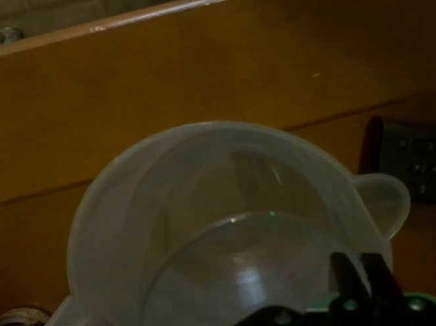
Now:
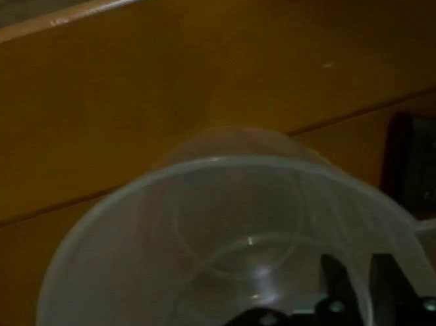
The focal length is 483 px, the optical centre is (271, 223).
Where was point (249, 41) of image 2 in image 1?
[252, 52]
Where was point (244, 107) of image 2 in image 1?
[245, 106]
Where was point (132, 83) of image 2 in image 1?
[154, 82]
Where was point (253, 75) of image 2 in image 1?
[254, 81]
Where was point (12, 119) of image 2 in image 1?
[53, 107]
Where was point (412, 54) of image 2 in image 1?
[387, 69]
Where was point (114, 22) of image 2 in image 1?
[142, 31]
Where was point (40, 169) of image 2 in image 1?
[73, 149]
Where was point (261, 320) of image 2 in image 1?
on the gripper
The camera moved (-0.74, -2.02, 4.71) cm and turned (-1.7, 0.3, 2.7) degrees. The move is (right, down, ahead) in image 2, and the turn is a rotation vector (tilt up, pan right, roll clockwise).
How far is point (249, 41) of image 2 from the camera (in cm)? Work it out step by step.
Match in image 1: (252, 52)
Lens distortion: small
Corrected for the turn = (252, 52) rotated by (1.7, -0.3, -2.7) degrees = (241, 37)
Shift in x = 241 - 249 = -8 px, too small to triangulate
Depth by eye ≈ 23.4 cm
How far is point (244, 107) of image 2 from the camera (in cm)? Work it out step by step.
Match in image 1: (245, 106)
Lens distortion: small
Corrected for the turn = (245, 106) rotated by (1.7, -0.3, -2.7) degrees = (236, 92)
Shift in y = 92 - 107 = -15 px
Pixels from centre = 92 - 223 = -131 px
Depth = (focal length * move down - pixels from centre * move ahead) / shift = (483 * (-2.02) - (-131) * 4.71) / (-15) = (-975.66 - (-617.01)) / (-15) = -358.65 / (-15) = 23.9 cm
